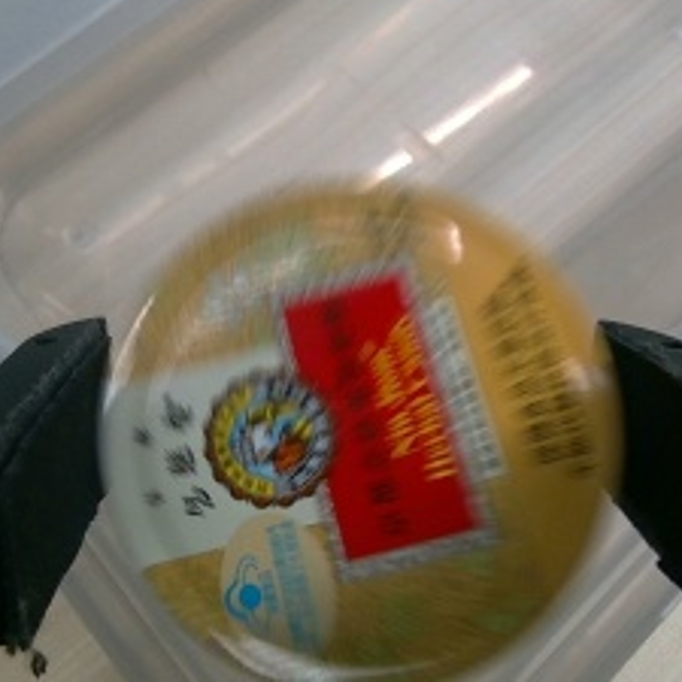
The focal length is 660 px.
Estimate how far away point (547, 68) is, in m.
0.23
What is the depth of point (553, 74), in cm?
23.1
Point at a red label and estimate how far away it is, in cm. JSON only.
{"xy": [395, 483], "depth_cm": 7.8}
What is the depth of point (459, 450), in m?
0.08
